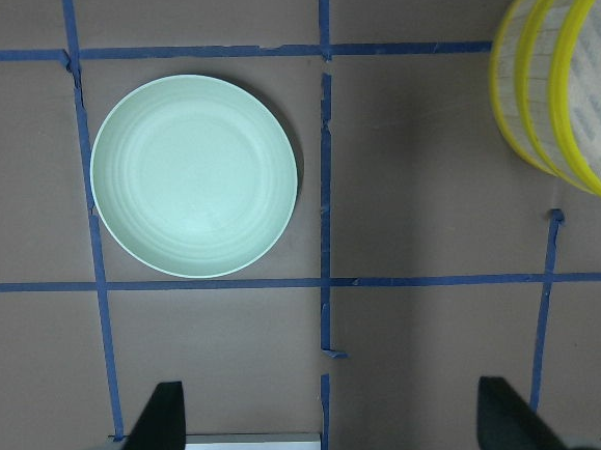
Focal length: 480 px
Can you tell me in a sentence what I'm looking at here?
A pale green round plate sits on a grey surface marked with a grid of blue lines, with a yellow-rimmed round object at the upper right and dark gripper tips at the bottom.
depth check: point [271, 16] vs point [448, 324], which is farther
Point [448, 324].
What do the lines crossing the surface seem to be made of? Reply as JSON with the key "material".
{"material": "tape"}
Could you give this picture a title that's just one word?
Grid
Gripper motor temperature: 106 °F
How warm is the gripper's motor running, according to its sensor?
The gripper motor is at 106 °F.
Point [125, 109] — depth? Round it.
Approximately 45 cm.
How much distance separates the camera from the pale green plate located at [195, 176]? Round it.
Approximately 49 cm.
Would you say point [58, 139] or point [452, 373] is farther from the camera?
Point [452, 373].
